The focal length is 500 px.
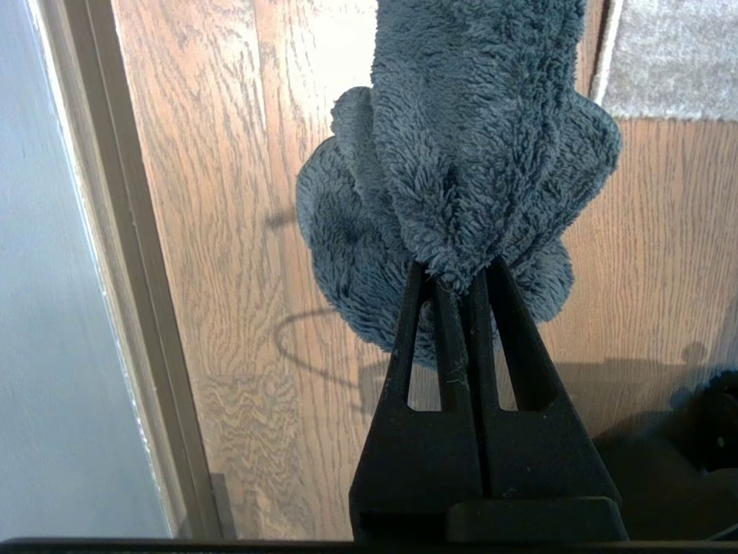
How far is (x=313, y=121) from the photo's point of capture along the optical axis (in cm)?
47.8

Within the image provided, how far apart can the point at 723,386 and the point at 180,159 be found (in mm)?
611

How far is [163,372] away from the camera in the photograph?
55.8 cm

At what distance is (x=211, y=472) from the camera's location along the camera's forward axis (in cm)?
67.3

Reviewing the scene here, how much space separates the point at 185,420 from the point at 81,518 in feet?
0.492

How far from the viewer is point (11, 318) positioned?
394 millimetres

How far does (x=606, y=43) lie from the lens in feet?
1.393

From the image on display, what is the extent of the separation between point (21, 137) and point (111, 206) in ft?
0.291

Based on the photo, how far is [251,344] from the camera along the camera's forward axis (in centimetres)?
58.5

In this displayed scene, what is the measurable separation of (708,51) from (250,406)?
60.1 centimetres

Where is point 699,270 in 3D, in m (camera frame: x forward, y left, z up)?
(0.496, -0.347, 0.007)

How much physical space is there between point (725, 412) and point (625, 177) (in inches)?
10.50

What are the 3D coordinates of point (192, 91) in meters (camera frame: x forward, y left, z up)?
(0.478, 0.160, 0.170)

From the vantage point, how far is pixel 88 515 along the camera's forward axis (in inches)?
19.22

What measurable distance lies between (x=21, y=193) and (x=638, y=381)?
0.618 meters

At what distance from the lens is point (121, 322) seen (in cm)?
50.0

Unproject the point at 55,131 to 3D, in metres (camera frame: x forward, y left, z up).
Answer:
(0.418, 0.244, 0.114)

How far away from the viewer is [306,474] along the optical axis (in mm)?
658
